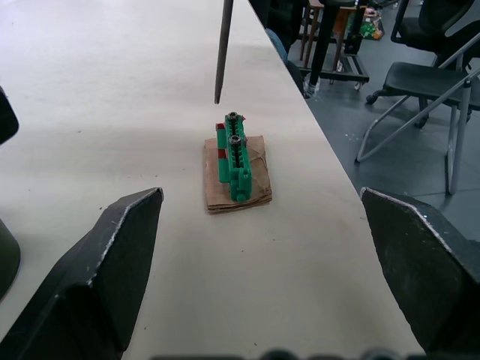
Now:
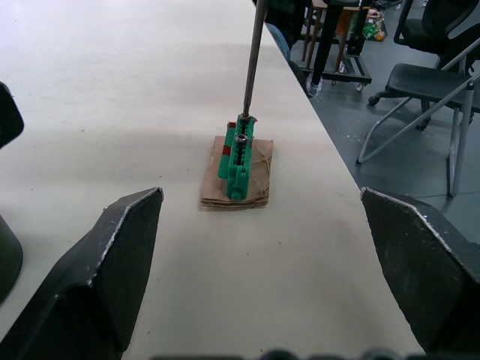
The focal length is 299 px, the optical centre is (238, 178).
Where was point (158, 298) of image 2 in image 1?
[155, 295]
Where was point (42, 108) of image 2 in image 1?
[39, 109]
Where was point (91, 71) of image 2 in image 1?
[87, 72]
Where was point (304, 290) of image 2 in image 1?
[299, 286]
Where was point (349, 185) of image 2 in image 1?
[344, 182]
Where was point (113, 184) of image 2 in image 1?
[110, 184]
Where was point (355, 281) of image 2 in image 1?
[350, 276]
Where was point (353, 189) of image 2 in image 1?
[348, 186]
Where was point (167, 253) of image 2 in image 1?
[164, 251]
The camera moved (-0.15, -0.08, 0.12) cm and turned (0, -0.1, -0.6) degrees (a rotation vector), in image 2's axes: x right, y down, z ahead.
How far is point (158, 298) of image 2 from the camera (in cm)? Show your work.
In image 1: (155, 295)
Lens distortion: small
With the camera's turn undone = (155, 295) rotated by (0, 0.1, 0.6) degrees = (154, 294)
Shift in x = 154 - 158 = -4 px, too small to triangulate
Depth ≈ 9.0 cm
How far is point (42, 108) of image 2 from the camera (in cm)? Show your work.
In image 1: (39, 109)
Lens distortion: small
With the camera's turn undone = (39, 109) rotated by (0, 0.1, 0.6) degrees = (40, 107)
Shift in x = 40 - 42 = -2 px, too small to triangulate
Depth ≈ 17.7 cm
